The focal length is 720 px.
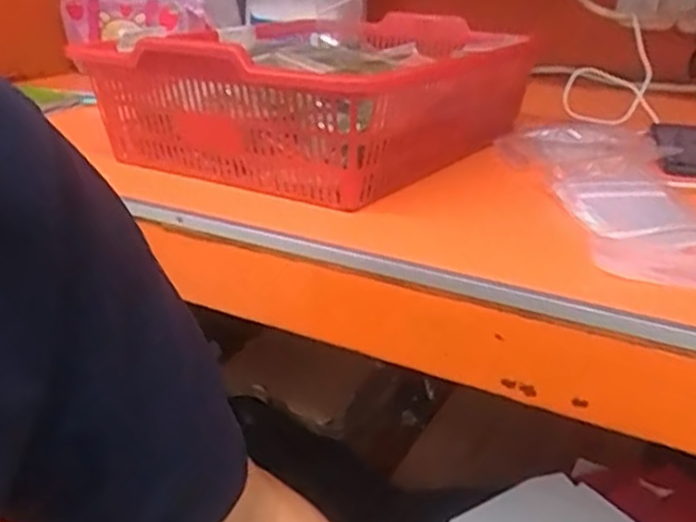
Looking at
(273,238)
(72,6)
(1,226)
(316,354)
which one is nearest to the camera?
(1,226)

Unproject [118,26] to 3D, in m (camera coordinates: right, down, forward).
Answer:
(-0.331, -0.339, 1.044)

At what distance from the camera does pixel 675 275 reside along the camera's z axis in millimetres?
455

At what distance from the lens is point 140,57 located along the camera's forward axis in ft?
1.880

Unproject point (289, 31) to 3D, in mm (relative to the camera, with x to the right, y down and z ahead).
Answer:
(-79, -310, 973)

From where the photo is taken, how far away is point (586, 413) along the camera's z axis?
0.408 m

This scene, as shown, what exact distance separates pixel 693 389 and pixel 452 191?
35.8cm

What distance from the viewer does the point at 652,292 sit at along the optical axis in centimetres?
47.0

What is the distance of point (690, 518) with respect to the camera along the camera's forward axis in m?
0.768

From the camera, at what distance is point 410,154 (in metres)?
0.675

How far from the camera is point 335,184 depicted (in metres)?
0.531

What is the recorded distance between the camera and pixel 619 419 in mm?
399

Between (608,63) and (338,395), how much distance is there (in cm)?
74.8

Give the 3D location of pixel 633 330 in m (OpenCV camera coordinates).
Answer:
(0.150, 0.037, 0.380)

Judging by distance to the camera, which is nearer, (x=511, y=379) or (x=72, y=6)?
(x=511, y=379)

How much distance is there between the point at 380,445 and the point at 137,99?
37.30 inches

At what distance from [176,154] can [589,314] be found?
377 millimetres

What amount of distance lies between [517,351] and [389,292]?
8.5cm

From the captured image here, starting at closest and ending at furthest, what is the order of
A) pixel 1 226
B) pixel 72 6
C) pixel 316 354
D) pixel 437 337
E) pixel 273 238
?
1. pixel 1 226
2. pixel 437 337
3. pixel 273 238
4. pixel 72 6
5. pixel 316 354

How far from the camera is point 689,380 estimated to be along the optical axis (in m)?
0.371

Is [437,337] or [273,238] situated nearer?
[437,337]

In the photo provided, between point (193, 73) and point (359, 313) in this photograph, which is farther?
point (193, 73)

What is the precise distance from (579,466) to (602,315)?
51.0 centimetres
